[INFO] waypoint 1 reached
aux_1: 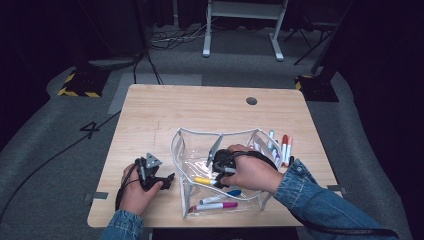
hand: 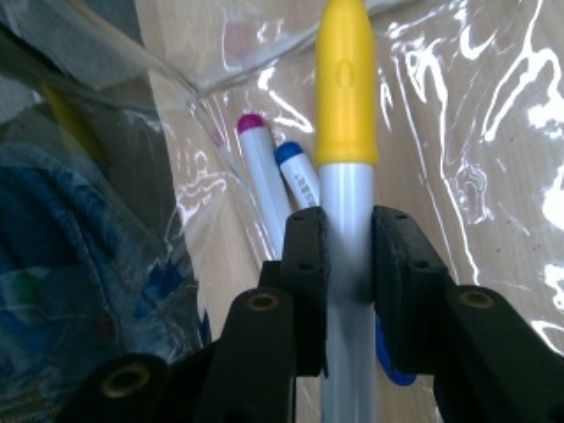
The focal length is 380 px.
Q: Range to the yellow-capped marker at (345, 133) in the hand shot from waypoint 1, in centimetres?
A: 10.9 centimetres
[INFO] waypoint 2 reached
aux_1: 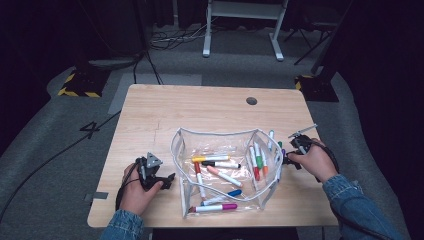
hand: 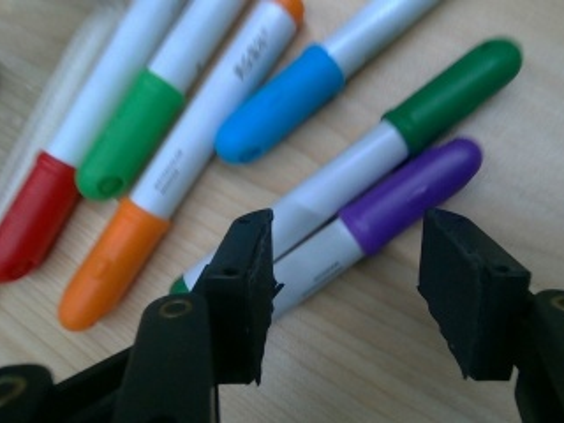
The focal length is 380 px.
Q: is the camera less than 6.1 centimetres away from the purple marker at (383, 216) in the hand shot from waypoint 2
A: no
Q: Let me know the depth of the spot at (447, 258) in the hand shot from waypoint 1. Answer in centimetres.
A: 19.1 centimetres
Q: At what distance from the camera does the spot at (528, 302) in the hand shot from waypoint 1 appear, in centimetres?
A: 18.3 centimetres
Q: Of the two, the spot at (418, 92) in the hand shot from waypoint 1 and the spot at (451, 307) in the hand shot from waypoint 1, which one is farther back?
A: the spot at (418, 92) in the hand shot from waypoint 1
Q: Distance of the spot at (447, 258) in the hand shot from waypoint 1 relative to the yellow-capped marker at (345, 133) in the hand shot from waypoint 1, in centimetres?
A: 11.5 centimetres
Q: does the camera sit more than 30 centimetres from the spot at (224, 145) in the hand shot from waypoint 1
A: no
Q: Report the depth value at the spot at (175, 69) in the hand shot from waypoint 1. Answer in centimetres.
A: 21.7 centimetres
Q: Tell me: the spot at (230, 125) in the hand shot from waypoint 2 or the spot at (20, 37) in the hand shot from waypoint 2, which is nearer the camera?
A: the spot at (230, 125) in the hand shot from waypoint 2
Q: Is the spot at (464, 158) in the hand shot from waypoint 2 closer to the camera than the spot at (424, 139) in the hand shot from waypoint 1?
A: yes
